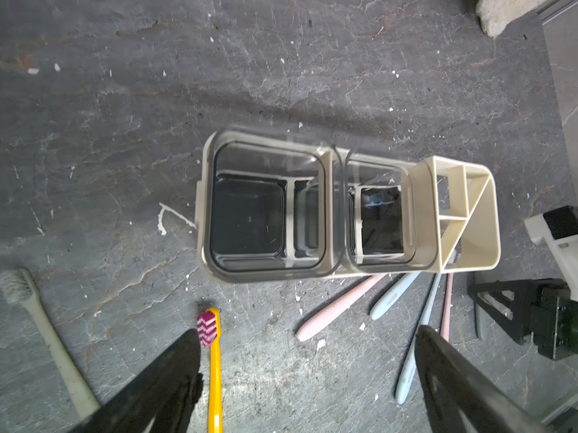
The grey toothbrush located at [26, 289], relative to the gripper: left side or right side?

left

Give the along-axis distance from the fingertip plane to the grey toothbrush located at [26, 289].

0.06 metres

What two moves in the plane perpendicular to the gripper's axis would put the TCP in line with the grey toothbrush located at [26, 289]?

left 0.19 metres; down 0.03 metres

